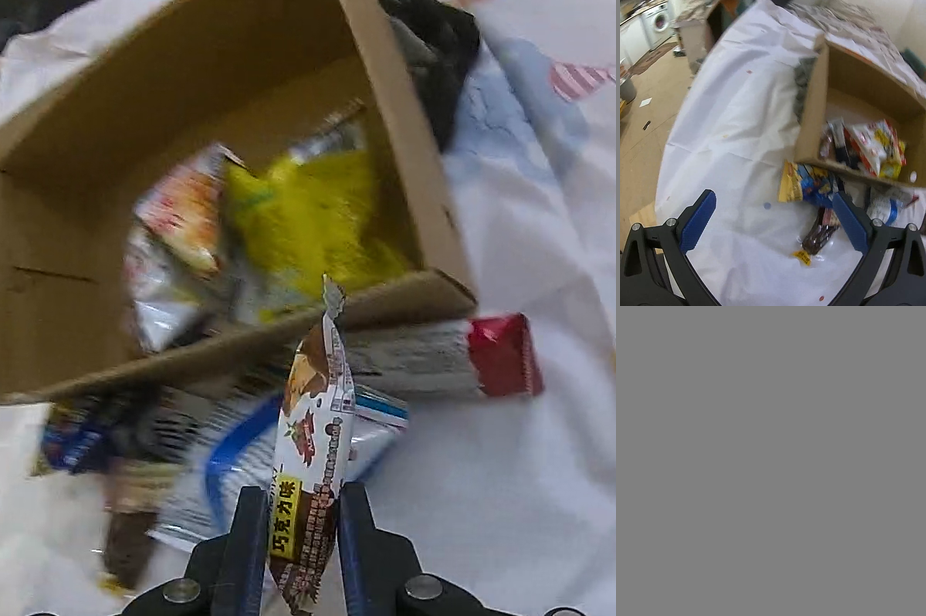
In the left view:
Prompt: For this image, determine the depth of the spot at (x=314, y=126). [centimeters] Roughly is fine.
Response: 29 centimeters

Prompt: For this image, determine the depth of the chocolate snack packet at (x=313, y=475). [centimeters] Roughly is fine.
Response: 11 centimeters

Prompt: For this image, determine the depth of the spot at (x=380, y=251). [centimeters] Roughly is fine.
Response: 23 centimeters

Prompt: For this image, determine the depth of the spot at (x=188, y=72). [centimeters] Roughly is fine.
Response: 27 centimeters

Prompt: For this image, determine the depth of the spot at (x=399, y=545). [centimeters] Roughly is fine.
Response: 9 centimeters

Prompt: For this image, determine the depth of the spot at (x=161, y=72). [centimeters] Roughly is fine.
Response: 26 centimeters

